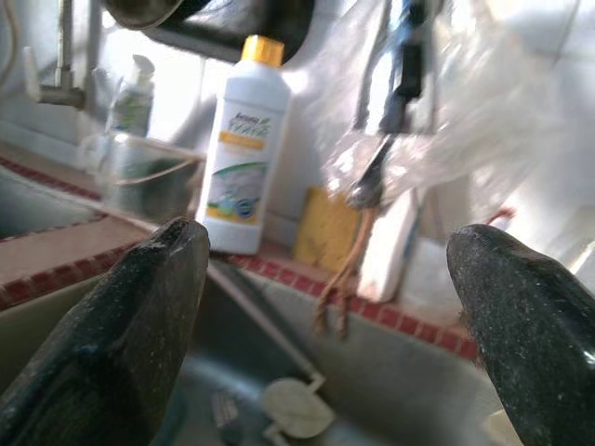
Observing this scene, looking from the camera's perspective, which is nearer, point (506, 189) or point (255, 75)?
point (506, 189)

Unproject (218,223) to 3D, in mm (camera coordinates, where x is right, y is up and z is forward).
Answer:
(-90, -7, 413)

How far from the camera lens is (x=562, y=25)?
0.363 meters

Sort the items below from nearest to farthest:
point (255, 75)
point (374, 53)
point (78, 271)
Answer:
1. point (374, 53)
2. point (78, 271)
3. point (255, 75)

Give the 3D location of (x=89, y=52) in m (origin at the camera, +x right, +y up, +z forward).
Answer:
(-0.317, 0.248, 0.561)

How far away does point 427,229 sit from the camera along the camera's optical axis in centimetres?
37.2

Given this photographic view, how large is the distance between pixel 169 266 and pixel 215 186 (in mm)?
339

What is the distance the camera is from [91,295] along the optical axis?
2.49 inches

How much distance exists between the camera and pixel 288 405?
1.293 ft

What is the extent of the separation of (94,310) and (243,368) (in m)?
0.407

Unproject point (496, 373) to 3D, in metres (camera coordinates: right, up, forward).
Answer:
(0.042, -0.034, 0.080)

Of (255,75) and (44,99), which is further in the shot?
(44,99)

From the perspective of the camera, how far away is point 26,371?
5.2 centimetres

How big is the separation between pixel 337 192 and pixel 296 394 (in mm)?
220

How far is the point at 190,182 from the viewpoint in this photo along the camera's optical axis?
43.9cm

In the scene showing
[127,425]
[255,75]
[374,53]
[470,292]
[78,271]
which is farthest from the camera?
[255,75]

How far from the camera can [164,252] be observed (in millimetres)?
73

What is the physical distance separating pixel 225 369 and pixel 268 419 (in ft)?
0.245

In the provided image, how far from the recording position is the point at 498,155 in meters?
0.283

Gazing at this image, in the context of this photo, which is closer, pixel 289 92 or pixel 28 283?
pixel 28 283

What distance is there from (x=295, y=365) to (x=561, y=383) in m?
0.378

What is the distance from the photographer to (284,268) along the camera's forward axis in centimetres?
43.1

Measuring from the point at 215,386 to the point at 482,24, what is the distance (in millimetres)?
439
